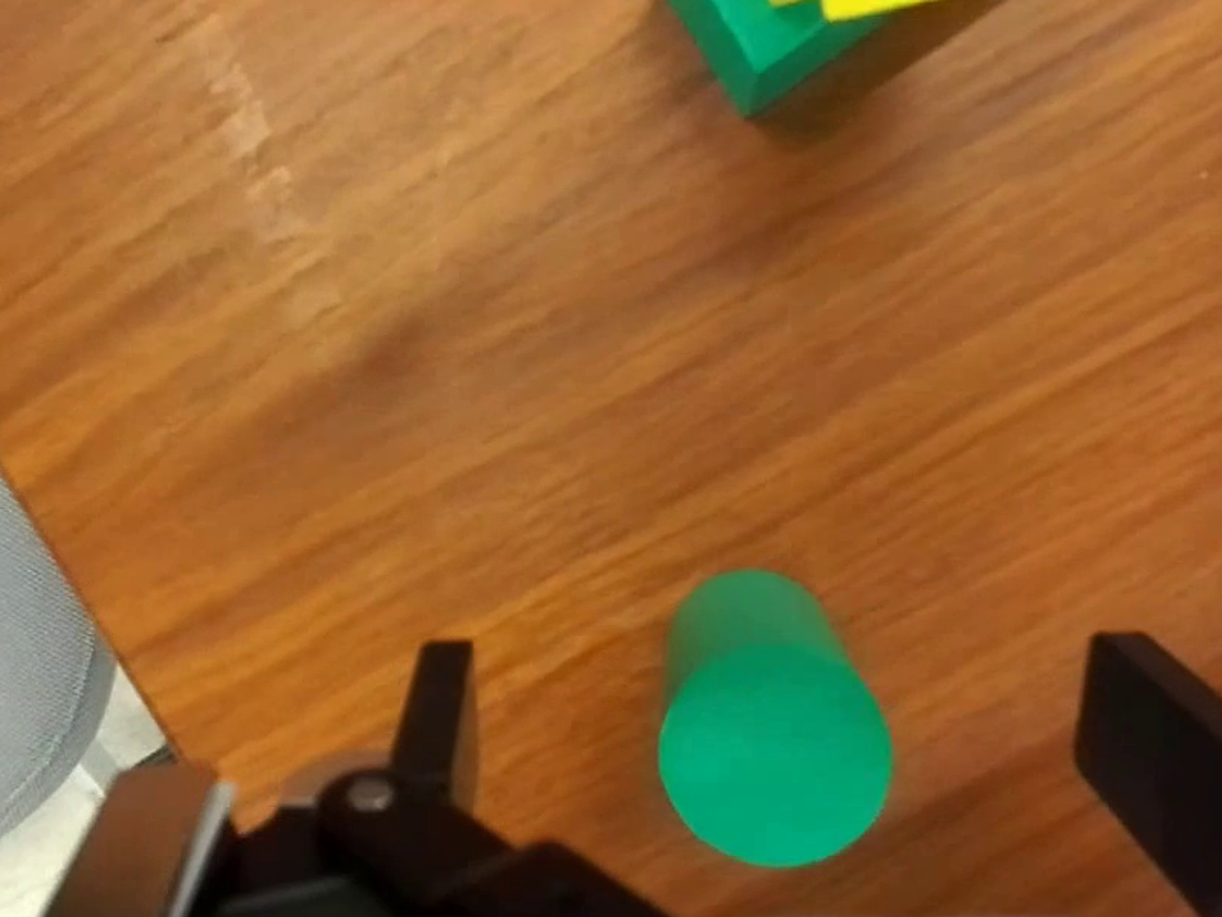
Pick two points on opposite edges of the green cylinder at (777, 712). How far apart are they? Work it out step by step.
Actual span ≈ 2.7 cm
Opposite edges: (664, 780), (853, 668)
Span in pixels = √((853 − 664)² + (780 − 668)²) = 220 px
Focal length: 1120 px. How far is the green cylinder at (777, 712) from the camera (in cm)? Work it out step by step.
Distance from the camera = focal length × actual span / span in pixels = 1120 × 2.7 / 220 = 13.7 cm
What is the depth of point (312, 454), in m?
0.201
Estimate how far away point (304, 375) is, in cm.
20.0
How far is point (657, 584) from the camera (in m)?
0.198
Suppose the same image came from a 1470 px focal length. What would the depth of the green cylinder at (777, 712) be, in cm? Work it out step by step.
Distance from the camera = focal length × actual span / span in pixels = 1470 × 2.7 / 220 = 18.0 cm
